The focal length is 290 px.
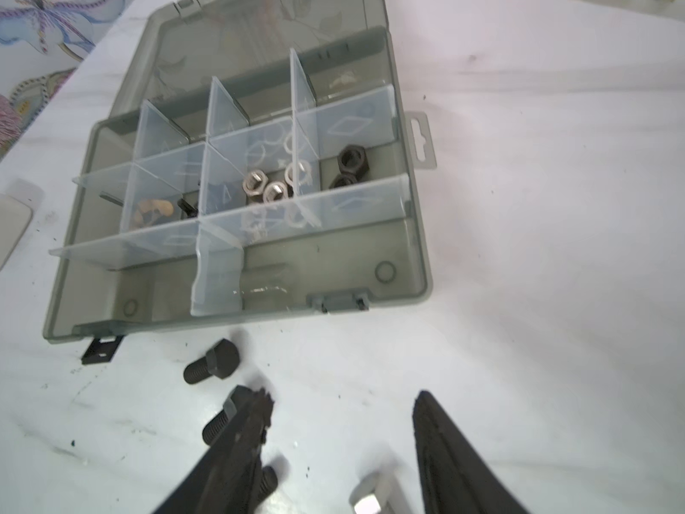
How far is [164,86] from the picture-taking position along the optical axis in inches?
12.97

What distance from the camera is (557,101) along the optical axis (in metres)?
0.215

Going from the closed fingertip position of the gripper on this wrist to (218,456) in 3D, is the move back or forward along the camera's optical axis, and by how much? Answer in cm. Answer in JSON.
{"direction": "back", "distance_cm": 2.9}

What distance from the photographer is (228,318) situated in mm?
191

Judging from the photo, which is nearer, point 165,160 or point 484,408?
point 484,408

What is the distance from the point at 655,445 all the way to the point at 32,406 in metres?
0.474

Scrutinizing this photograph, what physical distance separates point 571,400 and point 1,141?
0.755 m

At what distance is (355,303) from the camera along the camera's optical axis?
17.3 cm

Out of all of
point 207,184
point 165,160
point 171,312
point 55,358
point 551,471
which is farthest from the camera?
point 55,358

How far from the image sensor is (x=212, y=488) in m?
0.061

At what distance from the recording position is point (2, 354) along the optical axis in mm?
301

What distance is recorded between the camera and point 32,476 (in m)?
0.254

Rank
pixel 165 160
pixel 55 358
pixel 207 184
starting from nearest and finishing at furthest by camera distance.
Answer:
pixel 207 184 < pixel 165 160 < pixel 55 358

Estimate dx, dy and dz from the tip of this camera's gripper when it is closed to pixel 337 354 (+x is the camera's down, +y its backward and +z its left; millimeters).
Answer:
(20, -115, 1)

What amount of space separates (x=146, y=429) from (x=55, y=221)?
26.9 centimetres

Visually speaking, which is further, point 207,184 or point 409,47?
point 409,47

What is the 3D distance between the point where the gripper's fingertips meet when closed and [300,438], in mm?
132

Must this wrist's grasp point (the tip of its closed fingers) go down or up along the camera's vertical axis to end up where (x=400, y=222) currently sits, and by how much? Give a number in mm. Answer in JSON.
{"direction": "up", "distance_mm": 71}

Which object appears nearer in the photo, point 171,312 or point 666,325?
point 666,325

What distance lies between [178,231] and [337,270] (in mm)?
122

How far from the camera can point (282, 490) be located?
0.200m

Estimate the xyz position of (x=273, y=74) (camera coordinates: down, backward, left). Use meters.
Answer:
(-0.147, -0.240, 0.059)

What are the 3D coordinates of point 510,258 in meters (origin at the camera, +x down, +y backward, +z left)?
(0.000, -0.198, -0.114)

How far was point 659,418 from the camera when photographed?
16.1cm

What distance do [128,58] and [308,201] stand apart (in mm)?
408

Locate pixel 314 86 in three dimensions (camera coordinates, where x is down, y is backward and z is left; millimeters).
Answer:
(-146, -255, 25)

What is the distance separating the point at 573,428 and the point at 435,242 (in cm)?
12.6
